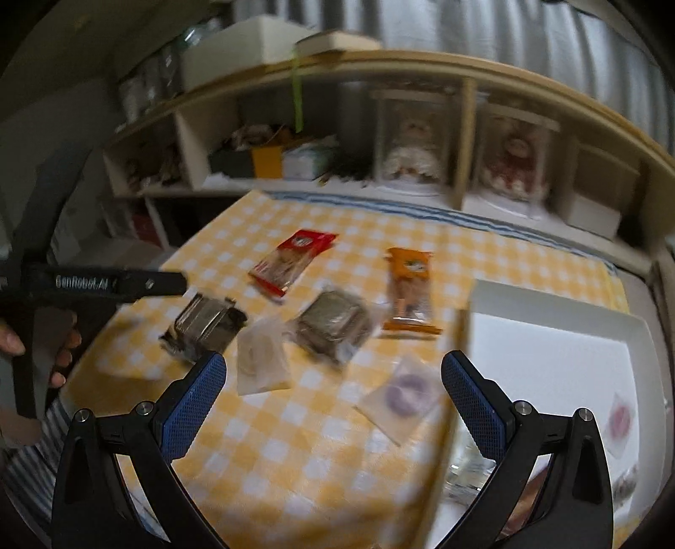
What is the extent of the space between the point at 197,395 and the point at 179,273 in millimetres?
118

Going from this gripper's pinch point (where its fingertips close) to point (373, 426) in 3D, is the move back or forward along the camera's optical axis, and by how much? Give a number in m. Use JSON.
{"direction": "forward", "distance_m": 0.062}

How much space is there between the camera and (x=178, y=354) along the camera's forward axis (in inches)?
9.59

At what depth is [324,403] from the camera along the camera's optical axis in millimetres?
209

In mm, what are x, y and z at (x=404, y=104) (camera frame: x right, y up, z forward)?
(142, 339, 419)

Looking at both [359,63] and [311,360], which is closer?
[311,360]

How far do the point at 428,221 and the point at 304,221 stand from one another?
0.203 meters

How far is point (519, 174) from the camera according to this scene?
397 mm

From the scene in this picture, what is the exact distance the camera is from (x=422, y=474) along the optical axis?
154mm

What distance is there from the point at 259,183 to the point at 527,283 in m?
0.606

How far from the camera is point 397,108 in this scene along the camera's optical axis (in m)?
0.427

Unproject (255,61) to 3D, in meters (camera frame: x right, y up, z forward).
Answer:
(-0.150, 0.417, 0.362)

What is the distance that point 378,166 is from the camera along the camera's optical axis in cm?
50.4

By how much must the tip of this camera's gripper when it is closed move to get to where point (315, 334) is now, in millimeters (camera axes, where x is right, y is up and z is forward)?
(-17, -16, 105)

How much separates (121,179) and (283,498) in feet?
4.518

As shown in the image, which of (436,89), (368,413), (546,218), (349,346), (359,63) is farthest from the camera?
(546,218)

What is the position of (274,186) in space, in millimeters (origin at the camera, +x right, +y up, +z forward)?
(-139, 212, 582)

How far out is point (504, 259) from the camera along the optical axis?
32.0 cm

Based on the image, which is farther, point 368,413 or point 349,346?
point 349,346

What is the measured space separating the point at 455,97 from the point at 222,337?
0.531 meters

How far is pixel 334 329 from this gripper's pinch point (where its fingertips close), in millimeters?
103

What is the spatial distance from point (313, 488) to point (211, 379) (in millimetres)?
145

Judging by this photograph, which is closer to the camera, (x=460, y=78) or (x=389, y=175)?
(x=460, y=78)

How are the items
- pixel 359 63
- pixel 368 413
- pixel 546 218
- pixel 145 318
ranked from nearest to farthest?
pixel 368 413 < pixel 145 318 < pixel 359 63 < pixel 546 218

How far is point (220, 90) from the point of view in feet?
1.422

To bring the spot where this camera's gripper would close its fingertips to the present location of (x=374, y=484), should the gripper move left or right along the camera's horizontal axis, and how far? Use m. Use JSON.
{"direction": "right", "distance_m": 0.032}

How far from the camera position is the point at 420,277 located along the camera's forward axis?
0.933ft
